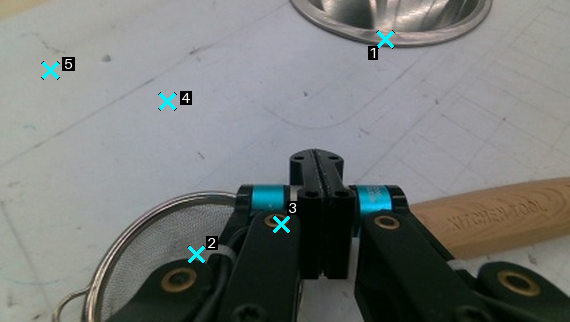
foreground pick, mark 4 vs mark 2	mark 2
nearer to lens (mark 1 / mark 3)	mark 3
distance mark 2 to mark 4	96 mm
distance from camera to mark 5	175 mm
